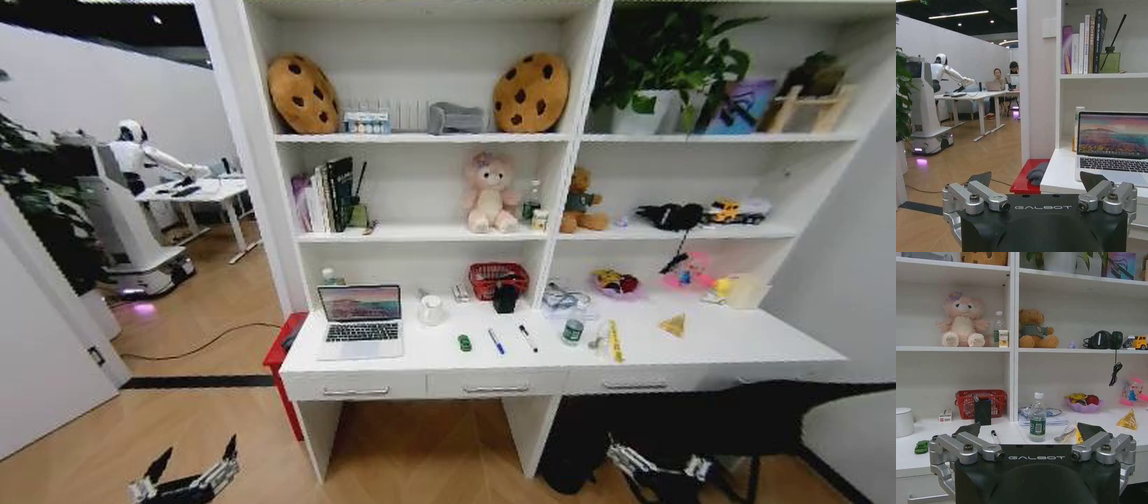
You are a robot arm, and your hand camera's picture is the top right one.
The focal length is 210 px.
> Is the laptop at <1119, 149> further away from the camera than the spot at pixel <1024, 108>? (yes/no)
No
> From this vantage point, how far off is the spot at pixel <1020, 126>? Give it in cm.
Approx. 426.4 cm
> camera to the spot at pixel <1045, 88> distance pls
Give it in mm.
Approx. 1167 mm
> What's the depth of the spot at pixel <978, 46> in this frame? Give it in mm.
Approx. 5764 mm
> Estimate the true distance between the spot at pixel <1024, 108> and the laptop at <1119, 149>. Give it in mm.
Approx. 590 mm
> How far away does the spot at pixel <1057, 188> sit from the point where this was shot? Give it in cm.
Approx. 65.4 cm
